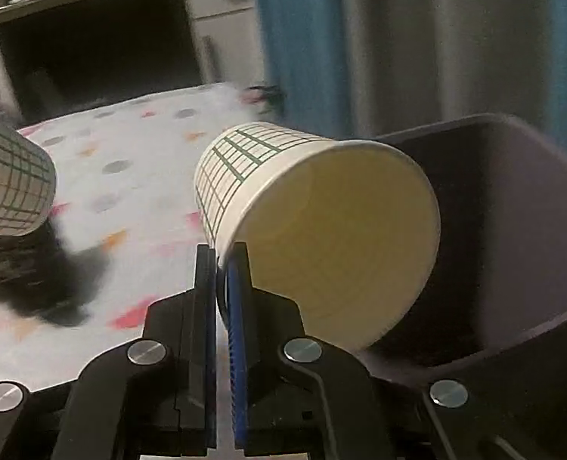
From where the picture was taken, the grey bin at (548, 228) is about 36.3 cm away.
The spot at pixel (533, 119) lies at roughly 38.2 cm from the camera.
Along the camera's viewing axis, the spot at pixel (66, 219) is 42.7 cm out.
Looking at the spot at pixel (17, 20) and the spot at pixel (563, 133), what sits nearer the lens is the spot at pixel (563, 133).
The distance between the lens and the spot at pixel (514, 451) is 6.3 cm.
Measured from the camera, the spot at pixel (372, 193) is 14.1 cm away.
